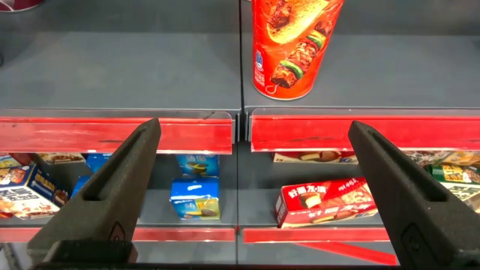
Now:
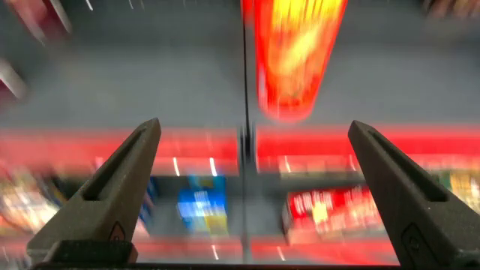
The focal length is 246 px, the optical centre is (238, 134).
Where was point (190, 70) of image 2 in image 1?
[181, 49]
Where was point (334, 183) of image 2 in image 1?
[329, 170]
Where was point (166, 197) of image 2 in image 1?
[157, 184]
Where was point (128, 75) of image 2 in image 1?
[113, 54]
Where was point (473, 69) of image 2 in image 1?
[475, 53]
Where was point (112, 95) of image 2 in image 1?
[95, 75]
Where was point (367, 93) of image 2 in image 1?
[366, 76]
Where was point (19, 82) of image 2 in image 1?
out of view
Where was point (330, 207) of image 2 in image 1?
[322, 192]
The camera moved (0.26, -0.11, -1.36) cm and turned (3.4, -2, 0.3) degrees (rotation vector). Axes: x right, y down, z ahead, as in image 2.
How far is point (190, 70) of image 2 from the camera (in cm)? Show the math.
Same point in image 1: (181, 49)
Lens distortion: small
Corrected for the turn = (181, 49) rotated by (-3.4, 2, -0.3) degrees = (191, 66)
Shift in y = 66 - 70 = -4 px, too small to triangulate
Estimated depth ≈ 31.8 cm
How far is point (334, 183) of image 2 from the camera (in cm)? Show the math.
Same point in image 1: (329, 170)
Lens distortion: small
Corrected for the turn = (329, 170) rotated by (-3.4, 2, -0.3) degrees = (340, 185)
Shift in x = 340 - 334 = 6 px, too small to triangulate
Estimated depth ≈ 62.3 cm
